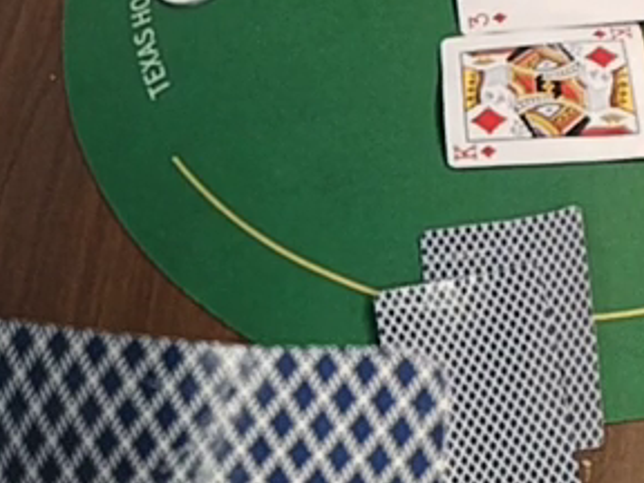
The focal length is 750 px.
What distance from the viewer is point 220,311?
0.299m

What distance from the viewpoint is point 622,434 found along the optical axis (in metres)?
0.242

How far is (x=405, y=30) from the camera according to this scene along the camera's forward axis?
0.317m

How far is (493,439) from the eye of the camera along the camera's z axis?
0.821ft

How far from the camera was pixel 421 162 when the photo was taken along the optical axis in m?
0.295

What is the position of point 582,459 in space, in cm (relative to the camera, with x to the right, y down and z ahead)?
(9.2, 7.3, 24.4)

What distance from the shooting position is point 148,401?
6.8cm

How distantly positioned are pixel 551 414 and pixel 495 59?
0.140 meters

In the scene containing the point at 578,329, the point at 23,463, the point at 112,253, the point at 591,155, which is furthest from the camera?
the point at 112,253

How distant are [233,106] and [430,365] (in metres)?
0.267

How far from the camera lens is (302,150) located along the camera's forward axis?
31.2 cm

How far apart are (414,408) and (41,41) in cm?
37.3

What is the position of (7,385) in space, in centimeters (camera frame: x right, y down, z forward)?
(-2.9, 1.3, 6.4)

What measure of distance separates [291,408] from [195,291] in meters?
0.239

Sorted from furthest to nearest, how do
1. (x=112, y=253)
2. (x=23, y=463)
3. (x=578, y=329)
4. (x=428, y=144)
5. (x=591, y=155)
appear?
(x=112, y=253), (x=428, y=144), (x=591, y=155), (x=578, y=329), (x=23, y=463)

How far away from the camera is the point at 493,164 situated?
0.932 ft

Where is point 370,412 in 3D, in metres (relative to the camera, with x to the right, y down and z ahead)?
(0.005, 0.017, 0.074)

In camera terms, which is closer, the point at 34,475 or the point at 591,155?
the point at 34,475

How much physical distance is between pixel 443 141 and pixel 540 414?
0.366 ft

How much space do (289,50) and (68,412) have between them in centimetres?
28.4

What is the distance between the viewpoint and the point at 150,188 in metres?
0.328

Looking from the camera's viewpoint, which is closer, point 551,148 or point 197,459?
point 197,459
